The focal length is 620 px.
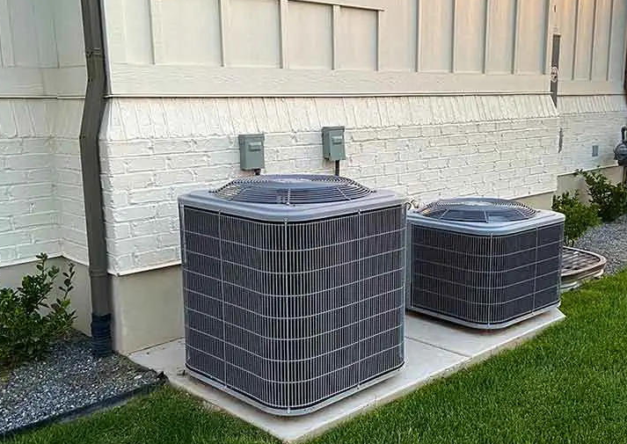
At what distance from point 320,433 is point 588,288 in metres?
3.11

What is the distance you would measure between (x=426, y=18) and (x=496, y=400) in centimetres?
326

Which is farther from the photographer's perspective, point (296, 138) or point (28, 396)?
point (296, 138)

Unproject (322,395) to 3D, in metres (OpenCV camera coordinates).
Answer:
(0.04, 0.84, 3.02)

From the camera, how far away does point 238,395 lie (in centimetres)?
312

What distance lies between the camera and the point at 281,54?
13.9 feet

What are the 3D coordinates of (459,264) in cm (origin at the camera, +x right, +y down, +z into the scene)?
(96, 28, 407)

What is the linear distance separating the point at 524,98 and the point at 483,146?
84 cm

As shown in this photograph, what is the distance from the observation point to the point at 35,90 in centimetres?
384

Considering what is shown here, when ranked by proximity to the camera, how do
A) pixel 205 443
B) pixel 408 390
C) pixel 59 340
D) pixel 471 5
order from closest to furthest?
pixel 205 443 → pixel 408 390 → pixel 59 340 → pixel 471 5

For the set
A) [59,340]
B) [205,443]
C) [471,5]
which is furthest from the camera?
[471,5]

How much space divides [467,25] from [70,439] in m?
4.53

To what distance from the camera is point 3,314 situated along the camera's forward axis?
3454 mm

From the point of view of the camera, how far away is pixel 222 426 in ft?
9.59

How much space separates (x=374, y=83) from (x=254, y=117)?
1.18m

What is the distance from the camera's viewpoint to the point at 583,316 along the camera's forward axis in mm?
4374

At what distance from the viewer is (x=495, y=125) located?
233 inches

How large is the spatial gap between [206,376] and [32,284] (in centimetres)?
121

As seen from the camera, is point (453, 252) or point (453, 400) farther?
point (453, 252)

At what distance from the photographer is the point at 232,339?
313 centimetres

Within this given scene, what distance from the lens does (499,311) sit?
4.02 metres

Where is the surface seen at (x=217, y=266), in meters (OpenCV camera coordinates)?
(-0.48, 0.22, 3.13)

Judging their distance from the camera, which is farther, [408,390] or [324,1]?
[324,1]
